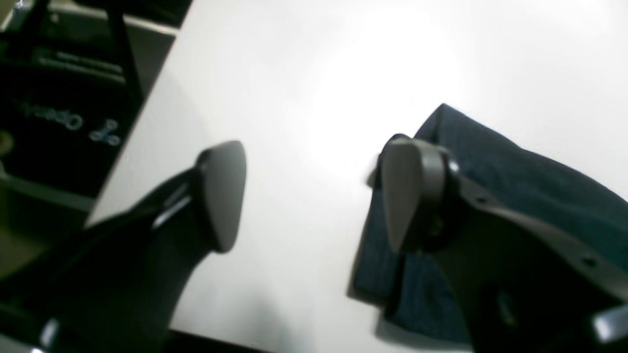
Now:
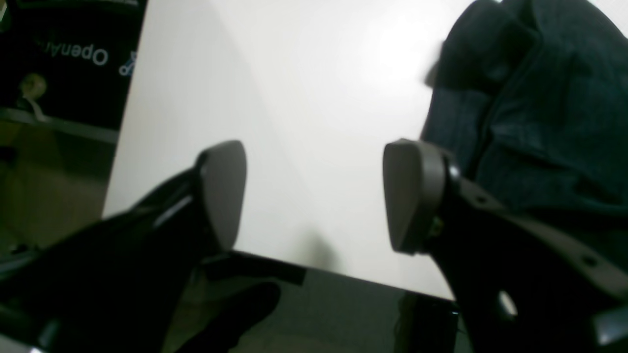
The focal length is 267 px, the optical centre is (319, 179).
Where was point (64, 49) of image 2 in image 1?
[38, 111]
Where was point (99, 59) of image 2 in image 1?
[72, 123]
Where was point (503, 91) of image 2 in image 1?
hidden
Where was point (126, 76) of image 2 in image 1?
[99, 142]
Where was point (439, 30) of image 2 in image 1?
[376, 145]
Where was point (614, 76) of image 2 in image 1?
[500, 187]
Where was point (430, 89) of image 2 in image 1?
[370, 188]
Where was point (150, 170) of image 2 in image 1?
hidden
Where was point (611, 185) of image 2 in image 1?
hidden
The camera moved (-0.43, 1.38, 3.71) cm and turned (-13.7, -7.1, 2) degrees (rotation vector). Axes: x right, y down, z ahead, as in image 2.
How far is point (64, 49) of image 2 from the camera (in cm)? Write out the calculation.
In image 1: (38, 111)
Lens distortion: too large to triangulate
Depth by eye ≈ 67.1 cm
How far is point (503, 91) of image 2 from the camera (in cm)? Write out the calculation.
In image 1: hidden, so can't triangulate
Depth by eye ≈ 15.8 cm
